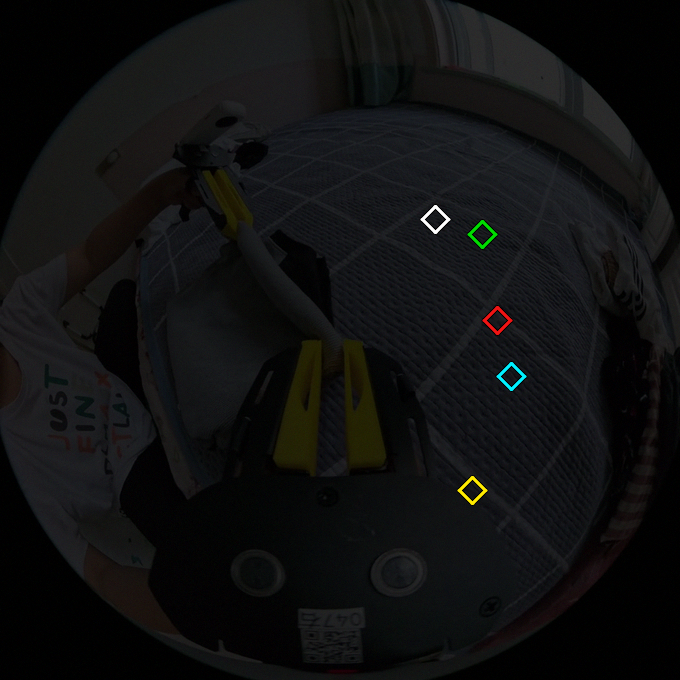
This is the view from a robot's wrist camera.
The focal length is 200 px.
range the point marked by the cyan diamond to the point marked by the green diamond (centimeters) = 23
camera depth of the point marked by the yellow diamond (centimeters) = 14
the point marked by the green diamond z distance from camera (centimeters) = 24
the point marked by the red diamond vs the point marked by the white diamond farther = point marked by the white diamond
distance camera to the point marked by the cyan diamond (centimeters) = 17
